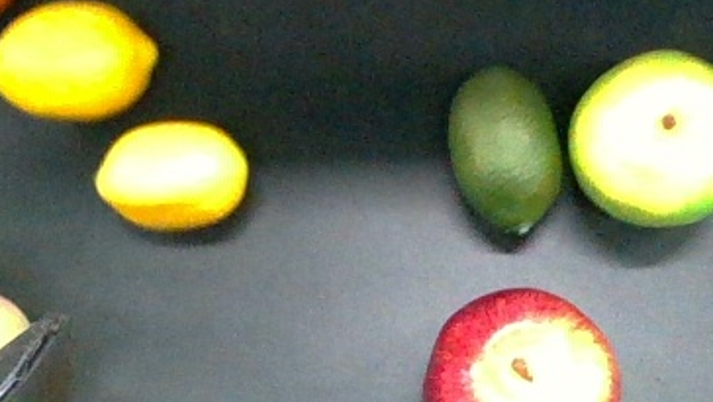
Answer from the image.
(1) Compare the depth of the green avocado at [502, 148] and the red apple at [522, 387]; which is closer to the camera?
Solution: The red apple.
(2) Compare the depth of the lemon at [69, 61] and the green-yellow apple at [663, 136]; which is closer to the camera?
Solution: The green-yellow apple.
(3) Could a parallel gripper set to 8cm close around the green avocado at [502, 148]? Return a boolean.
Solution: True
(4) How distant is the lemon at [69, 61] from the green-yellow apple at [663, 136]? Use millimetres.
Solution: ~302mm.
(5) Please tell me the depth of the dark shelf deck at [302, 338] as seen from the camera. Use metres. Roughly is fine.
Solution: ~0.39m.
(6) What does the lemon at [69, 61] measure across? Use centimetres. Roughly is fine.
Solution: ~8cm.
